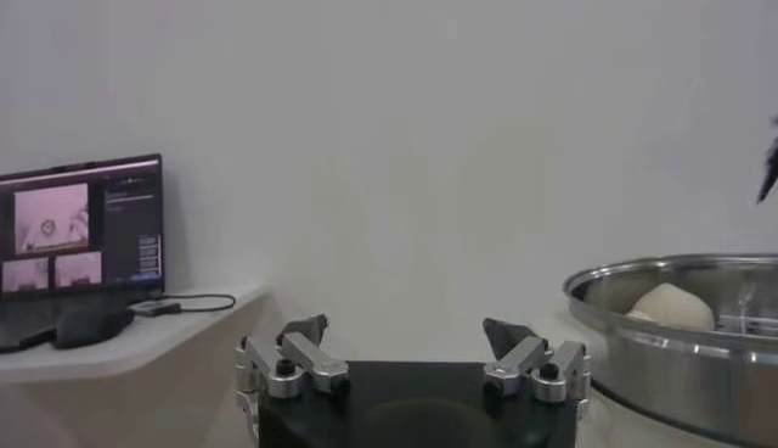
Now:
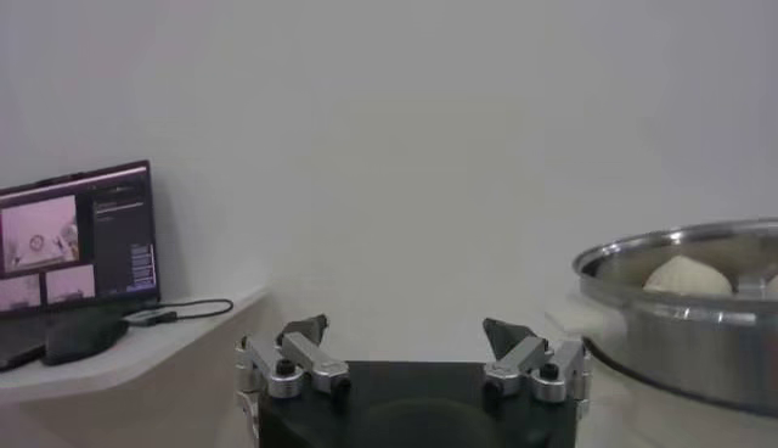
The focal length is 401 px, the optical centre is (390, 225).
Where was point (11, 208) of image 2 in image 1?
[24, 192]
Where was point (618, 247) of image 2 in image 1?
[607, 271]
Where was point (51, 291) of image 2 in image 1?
[59, 275]
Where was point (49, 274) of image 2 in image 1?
[58, 259]
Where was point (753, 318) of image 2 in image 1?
[726, 351]
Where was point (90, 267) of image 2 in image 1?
[98, 254]
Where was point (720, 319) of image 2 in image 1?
[696, 350]
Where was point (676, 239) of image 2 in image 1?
[663, 266]
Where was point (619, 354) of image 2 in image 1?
[600, 376]
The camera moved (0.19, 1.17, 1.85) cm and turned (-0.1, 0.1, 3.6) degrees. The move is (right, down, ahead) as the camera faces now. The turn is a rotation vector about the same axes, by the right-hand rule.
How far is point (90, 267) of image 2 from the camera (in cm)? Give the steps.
Same point in image 1: (98, 254)
Lens distortion: small
With the camera's turn undone = (98, 254) rotated by (0.1, -0.1, -3.6) degrees = (99, 272)
Parallax in x = 99 − 90 = 9 px, too small to triangulate
Depth ≈ 69.3 cm
